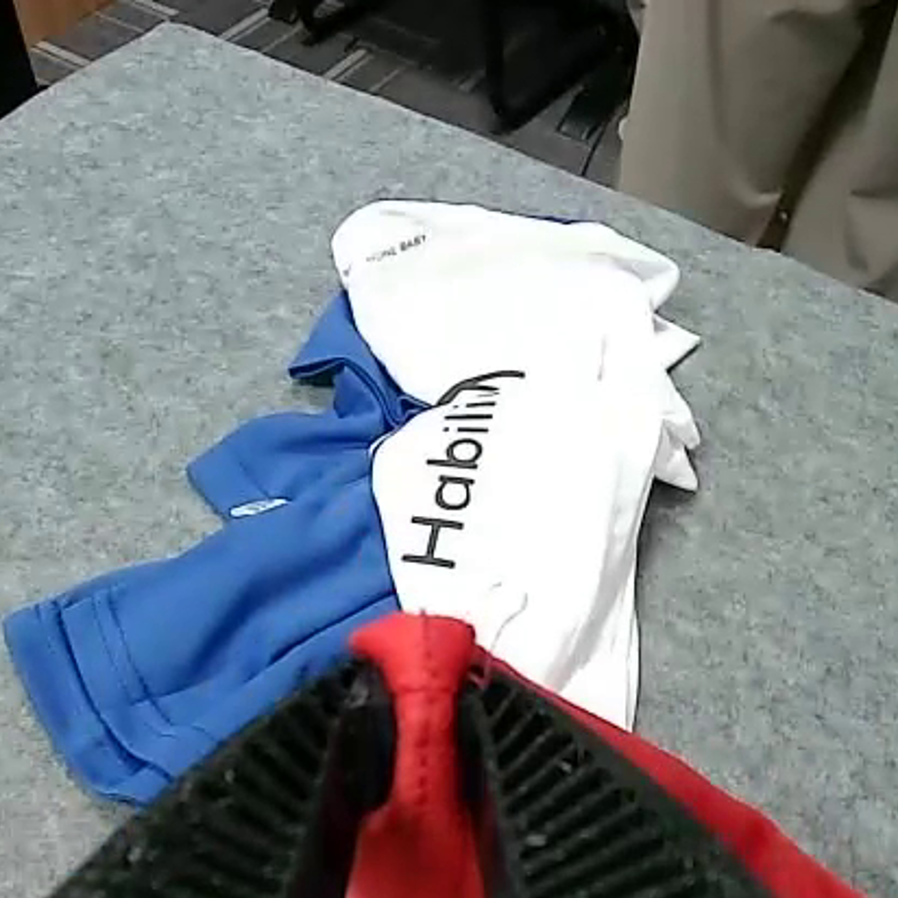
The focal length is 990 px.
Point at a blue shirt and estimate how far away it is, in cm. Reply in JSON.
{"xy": [158, 659], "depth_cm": 33.8}
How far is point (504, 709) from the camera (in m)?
0.120
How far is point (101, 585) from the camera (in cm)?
35.5
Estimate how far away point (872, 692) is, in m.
0.360
